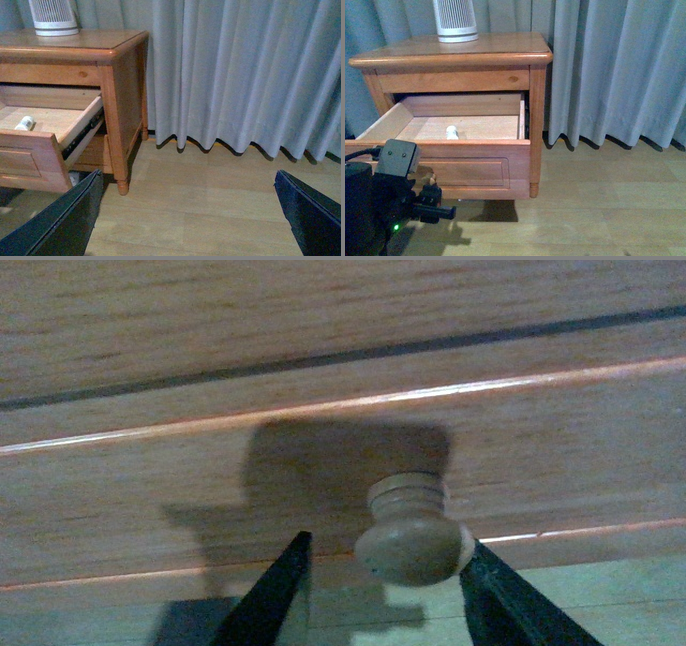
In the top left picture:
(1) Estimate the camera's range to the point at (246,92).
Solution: 82.1 cm
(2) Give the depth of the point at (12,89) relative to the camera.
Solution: 56.3 cm
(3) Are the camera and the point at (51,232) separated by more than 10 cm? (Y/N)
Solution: N
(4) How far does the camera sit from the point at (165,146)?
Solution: 102.5 cm
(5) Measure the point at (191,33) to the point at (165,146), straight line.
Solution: 51.7 cm
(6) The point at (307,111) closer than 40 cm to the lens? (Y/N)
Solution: N
